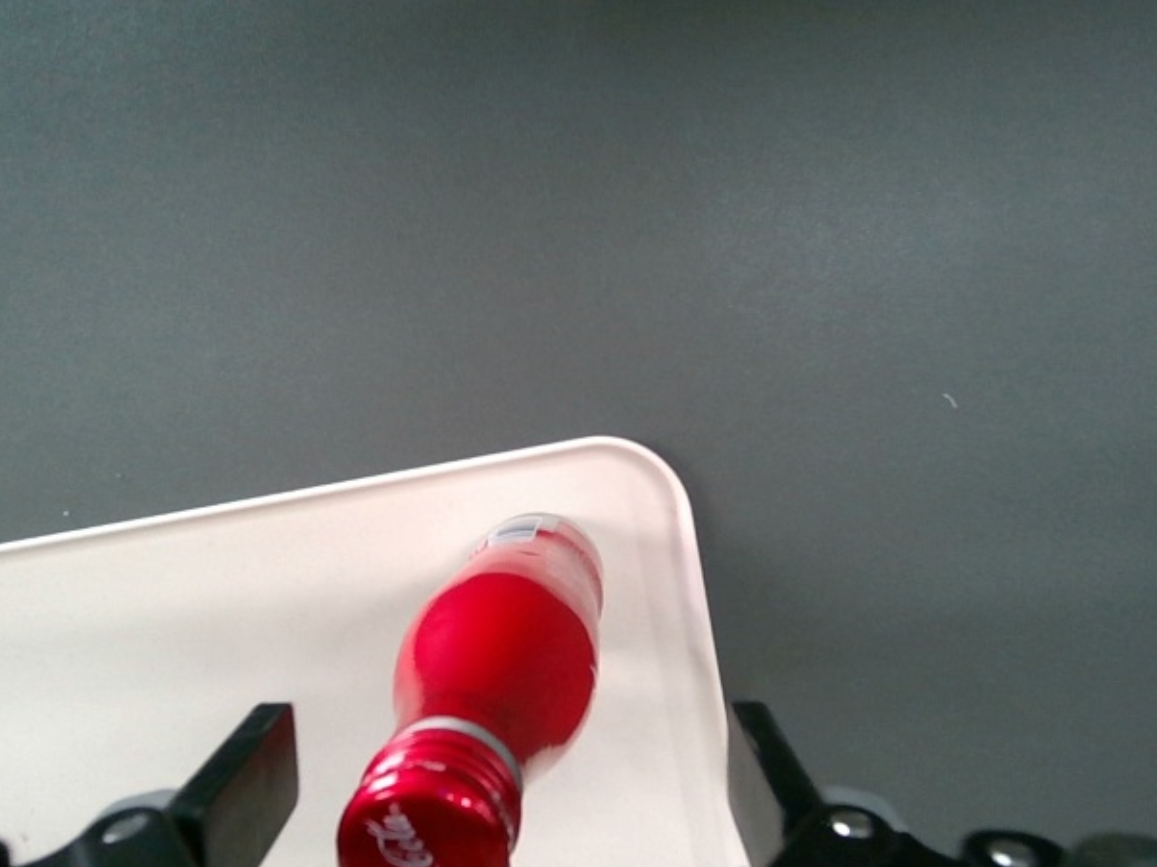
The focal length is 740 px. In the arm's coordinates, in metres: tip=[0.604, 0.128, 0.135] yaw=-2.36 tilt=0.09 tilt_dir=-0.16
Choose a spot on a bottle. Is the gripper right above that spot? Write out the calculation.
Bottle: at (487, 712)
Spot straight below the gripper: (504, 716)
Error right in the image ≈ -0.002 m
Error up in the image ≈ 0.005 m
Image right, in the arm's axes = (cos(yaw), sin(yaw)) = (cos(-2.36), sin(-2.36)) = (-0.710, -0.704)
Image up, in the arm's axes = (-sin(yaw), cos(yaw)) = (0.704, -0.710)
Move = error right * image right + error up * image up = -0.002 * (-0.710, -0.704) + 0.005 * (0.704, -0.710) = (0.005, -0.002) m
New position = tip + move = (0.604, 0.128) + (0.005, -0.002) = (0.609, 0.126) m
Distance to move = sqrt(0.005^2 + (-0.002)^2) = 0.005 m
Lined up (within 0.02 m)? 0.005 < 0.02, so yes
